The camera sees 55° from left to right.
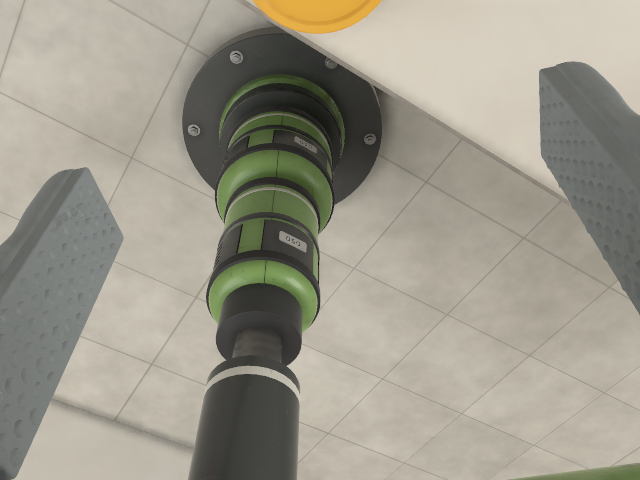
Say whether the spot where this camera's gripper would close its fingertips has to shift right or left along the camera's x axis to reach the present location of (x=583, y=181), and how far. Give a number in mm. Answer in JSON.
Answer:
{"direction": "right", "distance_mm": 51}

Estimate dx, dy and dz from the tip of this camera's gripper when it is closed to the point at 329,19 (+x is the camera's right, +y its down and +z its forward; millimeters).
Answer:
(7, -109, 209)

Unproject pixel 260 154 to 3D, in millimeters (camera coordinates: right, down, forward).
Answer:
(-98, -141, 1007)

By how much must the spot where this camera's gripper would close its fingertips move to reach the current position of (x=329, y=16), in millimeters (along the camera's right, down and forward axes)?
(7, -110, 208)

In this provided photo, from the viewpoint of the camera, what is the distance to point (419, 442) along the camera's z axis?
1973 millimetres

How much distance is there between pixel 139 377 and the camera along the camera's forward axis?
1.79m

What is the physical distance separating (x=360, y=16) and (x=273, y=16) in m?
0.05

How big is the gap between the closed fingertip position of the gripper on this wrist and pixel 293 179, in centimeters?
87.2

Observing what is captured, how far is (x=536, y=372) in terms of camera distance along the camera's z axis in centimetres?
178.0

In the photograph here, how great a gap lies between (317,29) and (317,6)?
0.01m

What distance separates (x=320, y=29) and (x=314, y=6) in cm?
1.3

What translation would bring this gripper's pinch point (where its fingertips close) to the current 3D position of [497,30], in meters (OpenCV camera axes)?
(0.128, -0.130, 0.290)

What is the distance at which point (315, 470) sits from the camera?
2.06 m

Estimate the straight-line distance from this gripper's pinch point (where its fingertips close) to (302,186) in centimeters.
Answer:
87.8

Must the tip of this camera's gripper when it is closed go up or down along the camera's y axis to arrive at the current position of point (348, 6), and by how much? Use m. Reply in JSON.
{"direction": "up", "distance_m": 0.115}

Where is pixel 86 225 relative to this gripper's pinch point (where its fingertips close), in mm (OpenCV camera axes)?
(-52, 15, -5)

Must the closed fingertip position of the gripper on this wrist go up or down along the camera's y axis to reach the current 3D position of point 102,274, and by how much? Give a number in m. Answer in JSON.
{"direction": "down", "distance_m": 0.027}

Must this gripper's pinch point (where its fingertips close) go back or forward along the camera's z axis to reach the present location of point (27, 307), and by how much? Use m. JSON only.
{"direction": "back", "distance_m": 0.033}

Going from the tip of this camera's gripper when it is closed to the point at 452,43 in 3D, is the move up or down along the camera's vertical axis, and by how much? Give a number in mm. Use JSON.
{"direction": "up", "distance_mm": 123}

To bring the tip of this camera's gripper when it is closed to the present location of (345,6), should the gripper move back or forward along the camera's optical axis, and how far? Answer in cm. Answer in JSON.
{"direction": "forward", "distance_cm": 20.4}
